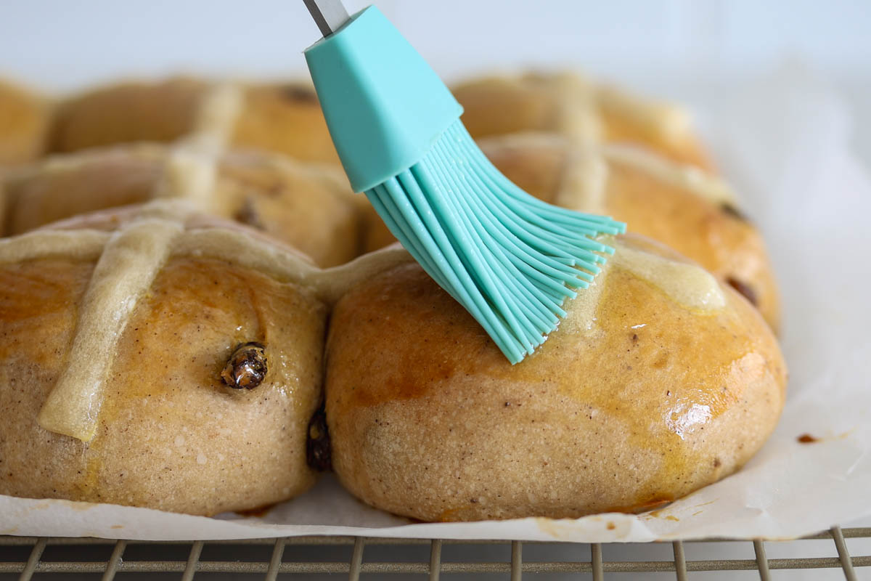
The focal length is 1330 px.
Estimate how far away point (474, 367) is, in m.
0.235
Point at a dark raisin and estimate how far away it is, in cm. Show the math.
Position in the image: (318, 442)
Opposite edges: (319, 471), (321, 406)
Size in the image = √((321 − 319)² + (471 − 406)²) = 65 px
Actual size ≈ 1.2 cm
Depth = focal length × actual size / size in the image = 1330 × 1.2 / 65 = 24.6 cm
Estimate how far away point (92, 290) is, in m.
0.247
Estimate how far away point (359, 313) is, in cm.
25.3
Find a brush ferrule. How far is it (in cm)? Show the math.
Position in the image: (378, 99)
Opposite edges: (350, 18), (404, 170)
Size in the image = √((404 − 350)² + (170 − 18)²) = 161 px
Actual size ≈ 2.7 cm
Depth = focal length × actual size / size in the image = 1330 × 2.7 / 161 = 22.3 cm
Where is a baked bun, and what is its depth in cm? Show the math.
Position in the image: (556, 407)
Opposite edges: (329, 415), (782, 376)
Size in the image = √((782 − 329)² + (415 − 376)²) = 455 px
Actual size ≈ 8.1 cm
Depth = focal length × actual size / size in the image = 1330 × 8.1 / 455 = 23.7 cm
